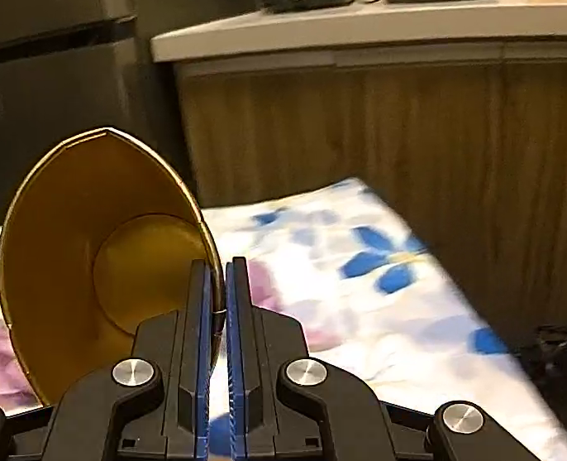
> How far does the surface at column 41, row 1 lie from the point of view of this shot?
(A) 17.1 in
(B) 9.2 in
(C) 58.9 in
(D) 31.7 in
(D)
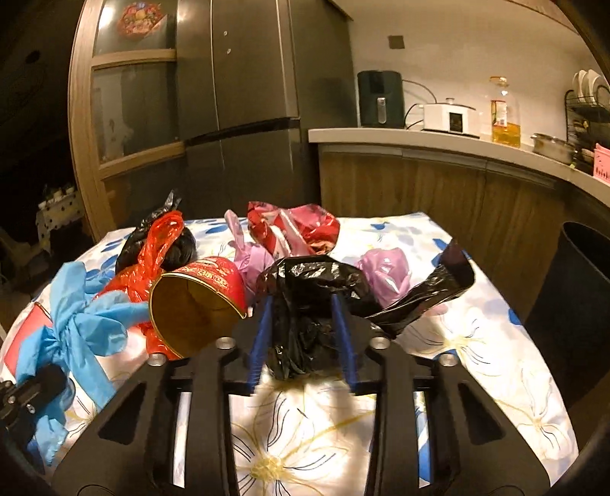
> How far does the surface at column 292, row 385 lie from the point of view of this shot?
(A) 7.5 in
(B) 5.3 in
(B)
